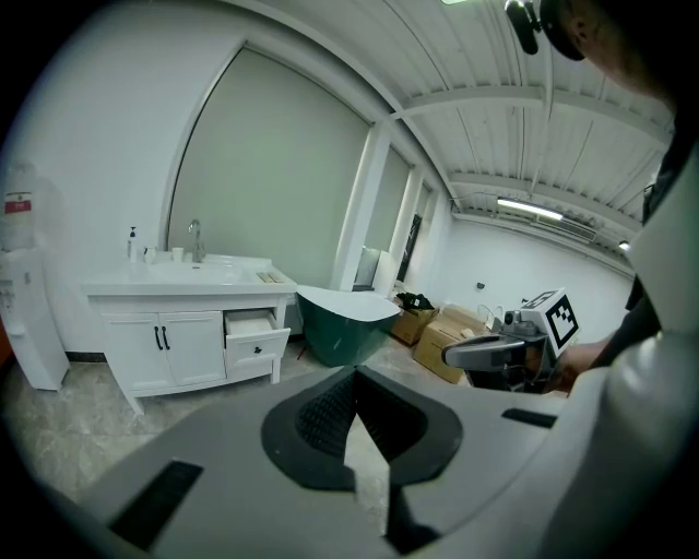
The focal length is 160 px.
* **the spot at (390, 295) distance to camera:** 8.7 ft
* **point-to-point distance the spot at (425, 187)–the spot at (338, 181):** 6.9 ft
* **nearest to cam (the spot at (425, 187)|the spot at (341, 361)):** the spot at (341, 361)
